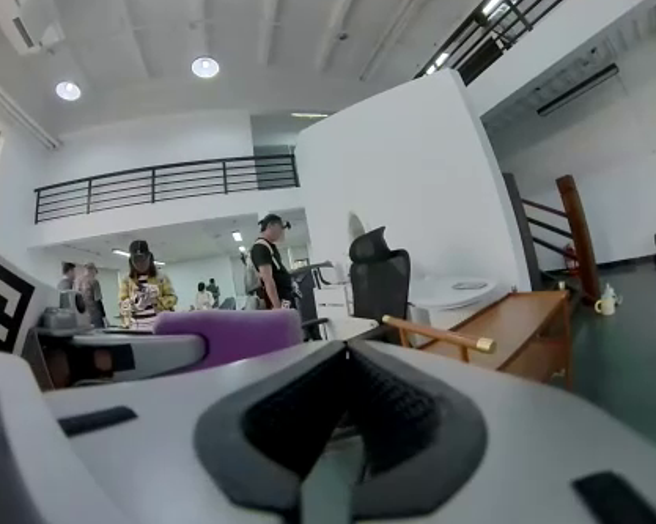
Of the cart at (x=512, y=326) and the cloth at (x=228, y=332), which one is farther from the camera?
I'd go with the cart.
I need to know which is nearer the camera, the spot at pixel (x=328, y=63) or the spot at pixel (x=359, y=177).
Going with the spot at pixel (x=359, y=177).
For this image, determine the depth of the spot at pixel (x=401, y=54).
Estimated at 4.47 m.
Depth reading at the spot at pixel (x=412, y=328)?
Approximately 0.59 m.
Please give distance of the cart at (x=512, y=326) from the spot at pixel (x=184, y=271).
I'd say 7.94 m.
